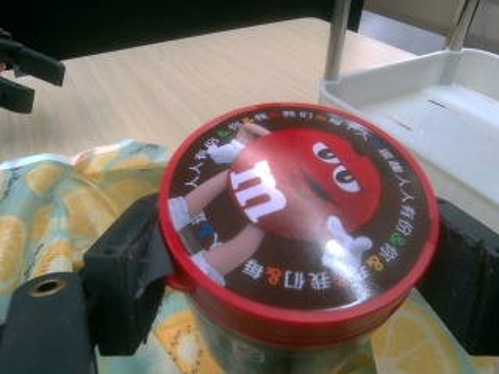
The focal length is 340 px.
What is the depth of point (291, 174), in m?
0.085
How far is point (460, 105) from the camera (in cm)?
33.5
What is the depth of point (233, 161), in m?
0.087
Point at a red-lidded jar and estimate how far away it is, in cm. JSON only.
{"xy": [299, 215], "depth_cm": 7.7}
